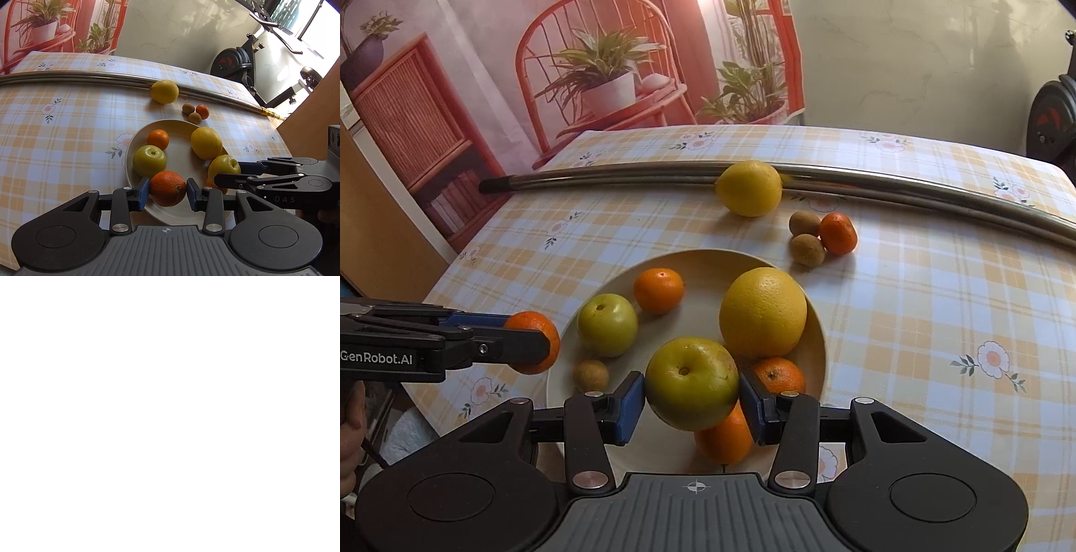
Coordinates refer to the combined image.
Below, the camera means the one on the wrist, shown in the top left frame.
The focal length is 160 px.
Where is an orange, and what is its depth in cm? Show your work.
Pixel: (167, 188)
Endpoints: (168, 170), (168, 207)
Span in pixels = 207 - 170 = 37 px
Actual span ≈ 3.3 cm
Distance = focal length · actual span / span in pixels = 160 · 3.3 / 37 = 14.3 cm
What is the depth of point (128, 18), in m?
0.976
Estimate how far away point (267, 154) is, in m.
0.396
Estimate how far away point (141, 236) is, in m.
0.055
